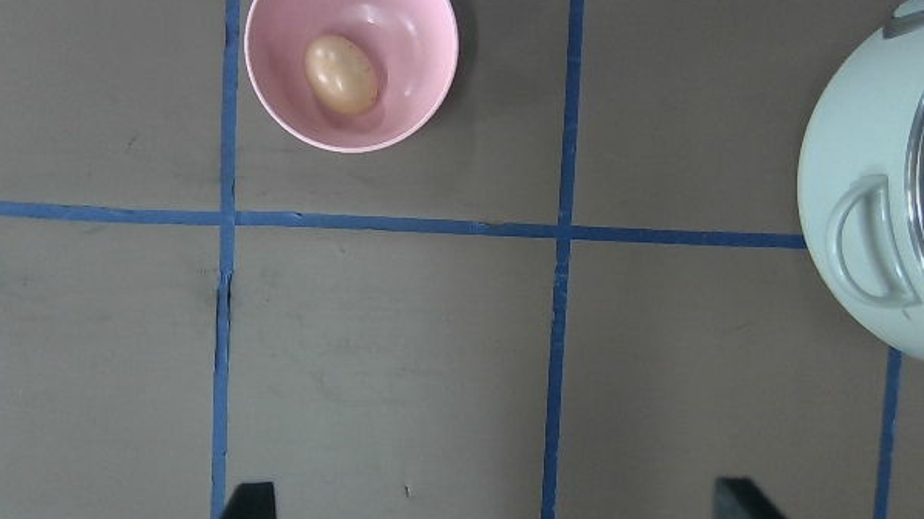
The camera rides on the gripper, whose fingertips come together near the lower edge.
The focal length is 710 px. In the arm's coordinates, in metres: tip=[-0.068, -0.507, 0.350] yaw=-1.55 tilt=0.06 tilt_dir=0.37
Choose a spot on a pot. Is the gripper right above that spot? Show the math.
Pot: at (859, 175)
Where the gripper would land: (462, 298)
Offset right in the picture ≈ 0.227 m
Offset up in the picture ≈ 0.080 m
Picture right, in the arm's axes = (cos(yaw), sin(yaw)) = (cos(-1.55), sin(-1.55)) = (0.021, -1.000)
Picture up, in the arm's axes = (-sin(yaw), cos(yaw)) = (1.000, 0.021)
Move = offset right × picture right + offset up × picture up = 0.227 × (0.021, -1.000) + 0.080 × (1.000, 0.021) = (0.085, -0.225) m
Goal = tip + move = (-0.068, -0.507) + (0.085, -0.225) = (0.017, -0.732) m
Length of the move = √(0.085² + (-0.225)²) = 0.241 m
Lined up (within 0.02 m)? 0.241 ≥ 0.02, so no
